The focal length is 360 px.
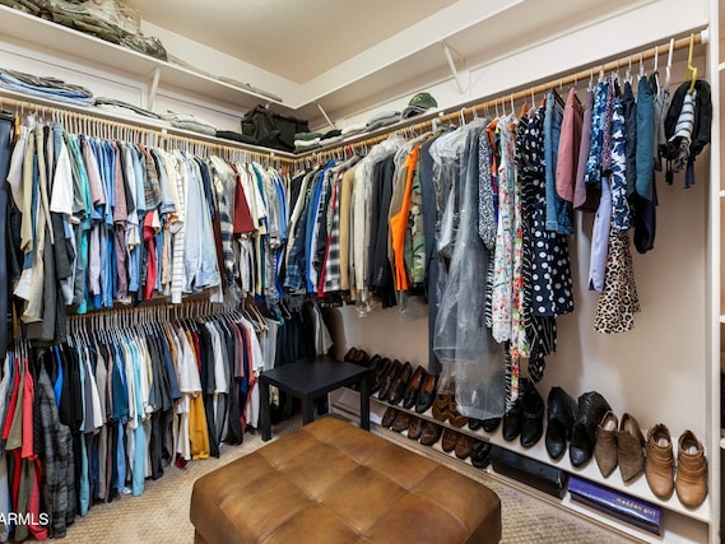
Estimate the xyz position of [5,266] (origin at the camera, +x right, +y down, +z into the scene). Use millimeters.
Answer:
(-1360, -19, 1363)

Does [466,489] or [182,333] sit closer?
[466,489]

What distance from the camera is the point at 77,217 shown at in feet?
4.94

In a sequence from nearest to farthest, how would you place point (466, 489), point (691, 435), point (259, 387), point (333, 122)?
point (466, 489), point (691, 435), point (259, 387), point (333, 122)

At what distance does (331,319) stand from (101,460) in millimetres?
1604

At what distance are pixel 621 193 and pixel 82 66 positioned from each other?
2.56 meters

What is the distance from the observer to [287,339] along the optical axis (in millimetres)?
2413

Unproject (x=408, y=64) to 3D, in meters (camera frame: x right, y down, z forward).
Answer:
(0.26, -1.17, 2.01)

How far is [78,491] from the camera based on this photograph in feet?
5.18

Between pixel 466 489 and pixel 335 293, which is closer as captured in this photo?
pixel 466 489

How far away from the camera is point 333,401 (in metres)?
2.66

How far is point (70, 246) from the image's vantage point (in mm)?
1479

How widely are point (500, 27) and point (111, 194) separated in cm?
197

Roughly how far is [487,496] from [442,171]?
4.01 ft

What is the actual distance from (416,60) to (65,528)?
9.06 feet

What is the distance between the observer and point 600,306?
127cm

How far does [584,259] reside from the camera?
159 centimetres

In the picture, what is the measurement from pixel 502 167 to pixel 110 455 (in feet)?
7.13

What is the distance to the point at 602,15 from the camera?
1.59 meters

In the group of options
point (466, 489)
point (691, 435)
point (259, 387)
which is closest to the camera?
point (466, 489)

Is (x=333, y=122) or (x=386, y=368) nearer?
(x=386, y=368)

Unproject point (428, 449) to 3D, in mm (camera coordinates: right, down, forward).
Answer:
(373, 994, 1992)

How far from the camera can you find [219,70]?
2493mm
